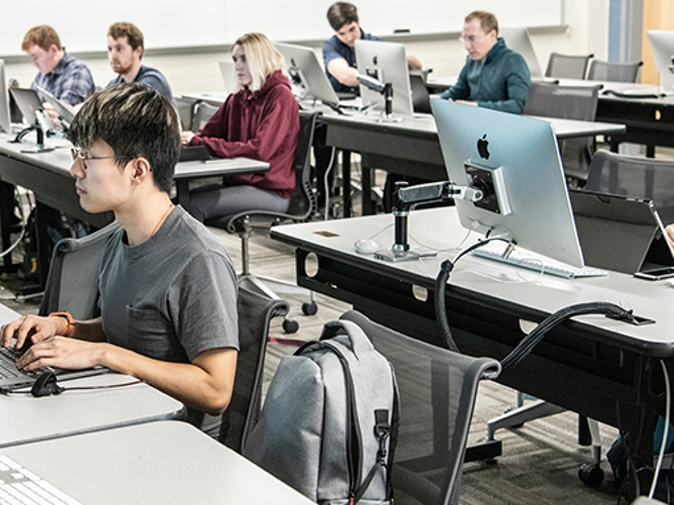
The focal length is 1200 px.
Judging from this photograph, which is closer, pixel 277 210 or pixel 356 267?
pixel 356 267

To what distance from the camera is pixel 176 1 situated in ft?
27.7

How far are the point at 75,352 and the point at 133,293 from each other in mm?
167

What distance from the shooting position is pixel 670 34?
22.4 ft

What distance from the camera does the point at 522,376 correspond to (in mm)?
2834

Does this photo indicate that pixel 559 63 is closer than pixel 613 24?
Yes

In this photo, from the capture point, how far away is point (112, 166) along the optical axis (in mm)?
2209

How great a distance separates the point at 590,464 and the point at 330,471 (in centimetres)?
175

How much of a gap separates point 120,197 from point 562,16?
854 cm

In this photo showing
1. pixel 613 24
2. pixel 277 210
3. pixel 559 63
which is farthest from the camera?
pixel 613 24

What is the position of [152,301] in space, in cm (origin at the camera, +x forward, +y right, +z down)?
(220, -34, 9)

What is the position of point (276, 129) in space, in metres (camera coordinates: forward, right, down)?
(5.04, -0.26, -0.52)

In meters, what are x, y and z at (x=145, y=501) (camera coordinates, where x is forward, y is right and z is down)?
(1.66, -0.27, 0.35)

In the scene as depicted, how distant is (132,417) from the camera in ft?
6.52

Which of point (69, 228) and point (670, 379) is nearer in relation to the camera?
point (670, 379)

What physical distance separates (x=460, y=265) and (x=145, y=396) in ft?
3.89

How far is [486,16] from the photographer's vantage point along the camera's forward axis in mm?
6683

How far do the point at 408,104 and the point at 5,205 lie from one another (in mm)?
2137

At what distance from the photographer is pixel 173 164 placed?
2.29 meters

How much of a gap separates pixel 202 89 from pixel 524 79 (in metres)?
2.97

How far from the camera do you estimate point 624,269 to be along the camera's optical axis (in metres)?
2.93

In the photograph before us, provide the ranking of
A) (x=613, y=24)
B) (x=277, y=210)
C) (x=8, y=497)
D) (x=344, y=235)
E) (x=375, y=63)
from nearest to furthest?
(x=8, y=497) < (x=344, y=235) < (x=277, y=210) < (x=375, y=63) < (x=613, y=24)

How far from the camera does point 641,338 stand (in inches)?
93.4
